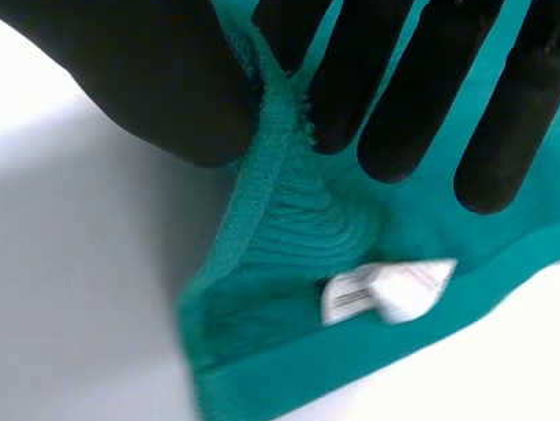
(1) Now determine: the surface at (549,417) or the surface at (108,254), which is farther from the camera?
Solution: the surface at (549,417)
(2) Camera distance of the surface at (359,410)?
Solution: approx. 182 millimetres
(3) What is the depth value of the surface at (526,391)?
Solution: approx. 223 millimetres
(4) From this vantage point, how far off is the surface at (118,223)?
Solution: approx. 170 millimetres
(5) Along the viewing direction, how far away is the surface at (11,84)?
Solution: approx. 170 millimetres
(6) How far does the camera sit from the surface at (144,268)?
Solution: approx. 170 millimetres
